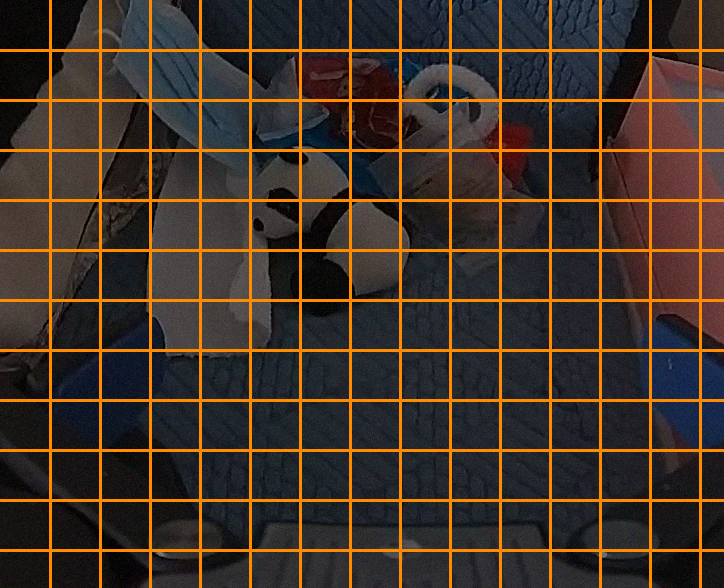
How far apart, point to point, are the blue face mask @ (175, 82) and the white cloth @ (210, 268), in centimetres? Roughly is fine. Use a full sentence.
Between the blue face mask @ (175, 82) and the white cloth @ (210, 268), the distance is 13 centimetres.
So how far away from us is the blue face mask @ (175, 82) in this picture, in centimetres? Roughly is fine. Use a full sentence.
The distance between the lens and the blue face mask @ (175, 82) is 47 centimetres.
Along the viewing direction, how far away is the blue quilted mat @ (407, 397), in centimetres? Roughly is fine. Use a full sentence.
Relative to the camera, the blue quilted mat @ (407, 397) sits at a depth of 44 centimetres.
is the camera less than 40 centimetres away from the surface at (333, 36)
No.
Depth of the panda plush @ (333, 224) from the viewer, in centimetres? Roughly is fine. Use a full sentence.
The range from the camera to the panda plush @ (333, 224) is 47 centimetres.
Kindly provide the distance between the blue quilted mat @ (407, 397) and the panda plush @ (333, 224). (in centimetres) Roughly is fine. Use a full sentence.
The straight-line distance between the blue quilted mat @ (407, 397) and the panda plush @ (333, 224) is 12 centimetres.
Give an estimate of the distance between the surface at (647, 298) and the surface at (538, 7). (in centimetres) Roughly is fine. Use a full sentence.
distance from the surface at (647, 298) to the surface at (538, 7) is roughly 24 centimetres
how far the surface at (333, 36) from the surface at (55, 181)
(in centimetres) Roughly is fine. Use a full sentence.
The real-world distance between the surface at (333, 36) and the surface at (55, 181) is approximately 29 centimetres.
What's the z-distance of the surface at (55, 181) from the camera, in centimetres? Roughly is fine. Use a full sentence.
The distance from the camera to the surface at (55, 181) is 38 centimetres.
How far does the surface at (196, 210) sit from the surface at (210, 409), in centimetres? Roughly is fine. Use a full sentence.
Between the surface at (210, 409) and the surface at (196, 210), the distance is 15 centimetres.
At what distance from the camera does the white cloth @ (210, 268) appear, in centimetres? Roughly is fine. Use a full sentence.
The camera is separated from the white cloth @ (210, 268) by 47 centimetres.
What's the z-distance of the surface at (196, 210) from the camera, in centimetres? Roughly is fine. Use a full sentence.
The range from the camera to the surface at (196, 210) is 50 centimetres.
